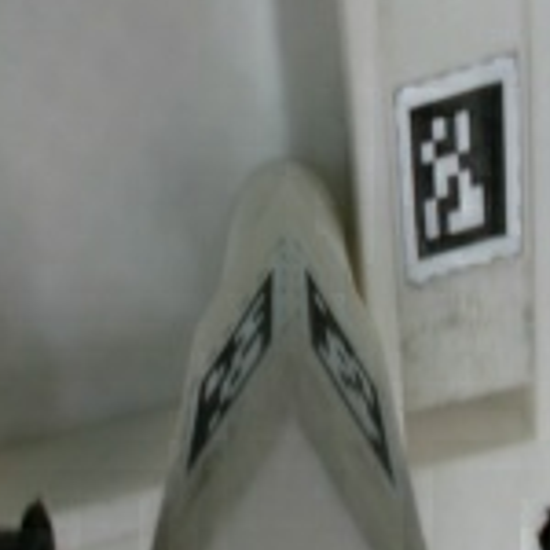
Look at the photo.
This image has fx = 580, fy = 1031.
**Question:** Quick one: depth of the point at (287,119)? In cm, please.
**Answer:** 15.2 centimeters

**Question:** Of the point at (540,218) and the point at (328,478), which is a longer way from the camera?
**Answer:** the point at (540,218)

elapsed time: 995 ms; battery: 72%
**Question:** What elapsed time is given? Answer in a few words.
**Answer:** 995 ms

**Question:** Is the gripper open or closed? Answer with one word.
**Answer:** Closed

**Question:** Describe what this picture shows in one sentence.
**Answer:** A blurry close-up shows a pale, tapered gripper with black-and-white square-patterned markers on it, in front of pale surfaces, with another such marker on the right.

